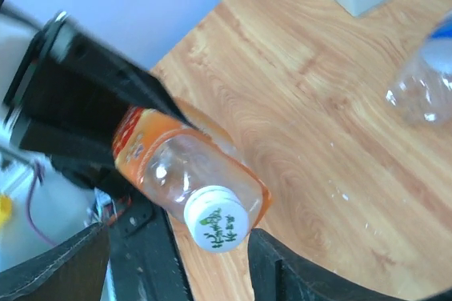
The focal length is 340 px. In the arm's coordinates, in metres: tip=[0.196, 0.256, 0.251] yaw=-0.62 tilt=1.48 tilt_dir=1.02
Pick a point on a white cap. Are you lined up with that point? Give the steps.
White cap: pixel (216, 215)
Where the gripper would land if lowered vertically: (216, 253)
Error right in the picture ≈ 0.007 m
Error up in the picture ≈ 0.014 m
Picture right, in the arm's axes = (cos(yaw), sin(yaw)) = (cos(-0.62), sin(-0.62)) = (0.814, -0.581)
Picture up, in the arm's axes = (-sin(yaw), cos(yaw)) = (0.581, 0.814)
Move = error right · picture right + error up · picture up = 0.007 · (0.814, -0.581) + 0.014 · (0.581, 0.814) = (0.014, 0.007) m
New position = tip + move = (0.196, 0.256) + (0.014, 0.007) = (0.210, 0.263) m
Distance to move = √(0.014² + 0.007²) = 0.016 m
Lined up (within 0.02 m)? 0.016 < 0.02, so yes
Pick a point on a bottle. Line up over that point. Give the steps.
Bottle: pixel (445, 72)
Where the gripper would land if lowered vertically: (216, 253)
Error right in the picture ≈ 0.147 m
Error up in the picture ≈ 0.186 m
Picture right, in the arm's axes = (cos(yaw), sin(yaw)) = (cos(-0.62), sin(-0.62)) = (0.814, -0.581)
Picture up, in the arm's axes = (-sin(yaw), cos(yaw)) = (0.581, 0.814)
Move = error right · picture right + error up · picture up = 0.147 · (0.814, -0.581) + 0.186 · (0.581, 0.814) = (0.228, 0.066) m
New position = tip + move = (0.196, 0.256) + (0.228, 0.066) = (0.424, 0.322) m
Distance to move = √(0.228² + 0.066²) = 0.237 m
Already lined up (within 0.02 m)? 0.237 ≥ 0.02, so no
